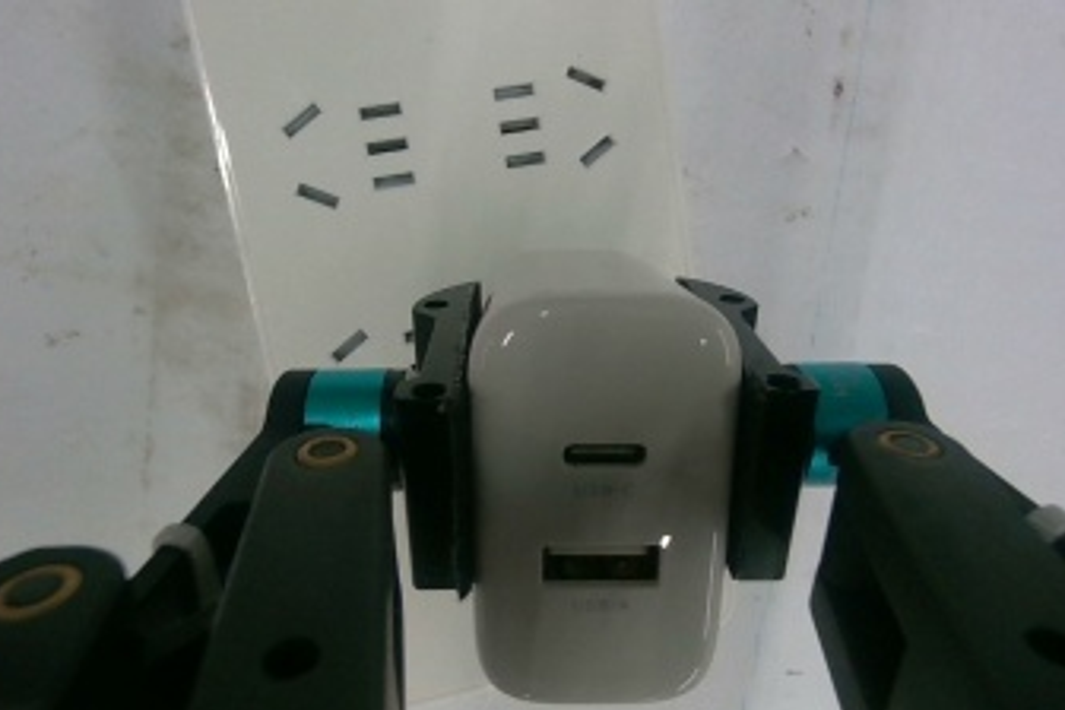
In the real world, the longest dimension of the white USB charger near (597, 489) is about 6 centimeters.
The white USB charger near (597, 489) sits 9 centimeters from the camera.
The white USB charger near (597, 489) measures 3 centimeters across.
